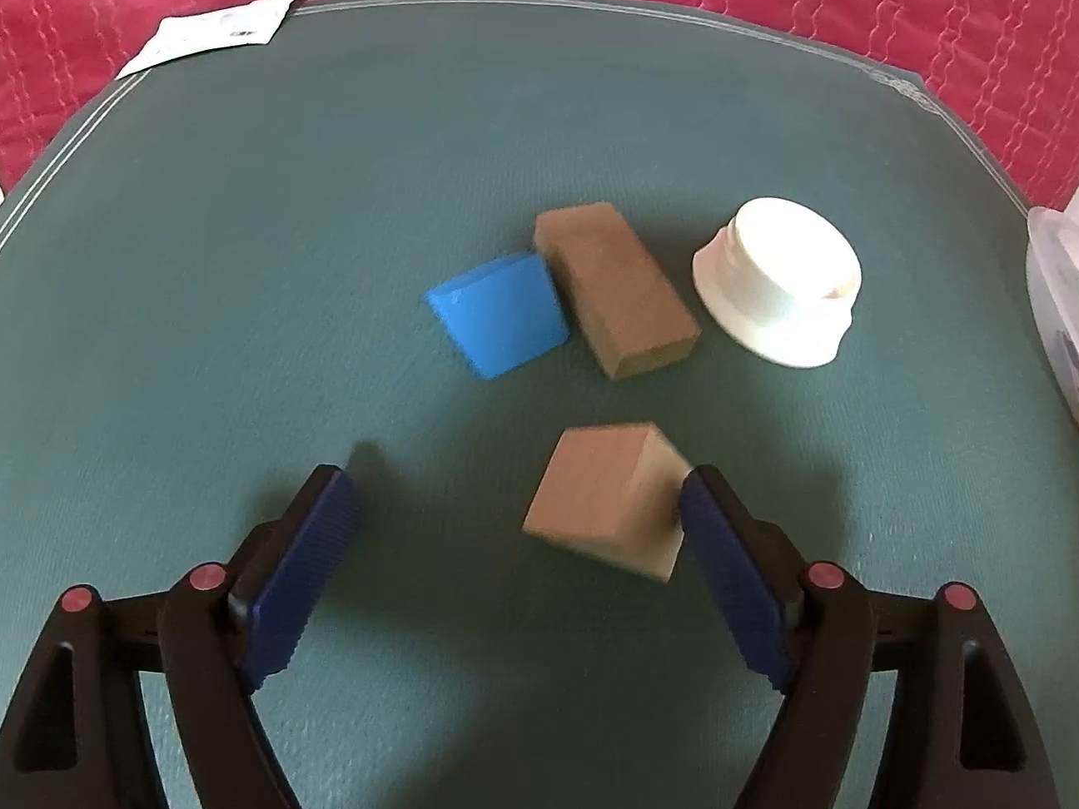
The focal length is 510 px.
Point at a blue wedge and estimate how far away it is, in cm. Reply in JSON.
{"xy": [501, 315], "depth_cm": 13.8}
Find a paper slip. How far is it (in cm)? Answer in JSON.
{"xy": [210, 36], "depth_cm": 30.3}
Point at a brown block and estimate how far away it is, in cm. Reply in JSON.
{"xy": [618, 290], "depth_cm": 14.8}
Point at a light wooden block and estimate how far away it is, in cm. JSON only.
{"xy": [605, 498], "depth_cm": 10.7}
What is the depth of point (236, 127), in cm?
22.6
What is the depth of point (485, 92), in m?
0.25
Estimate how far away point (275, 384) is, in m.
0.14
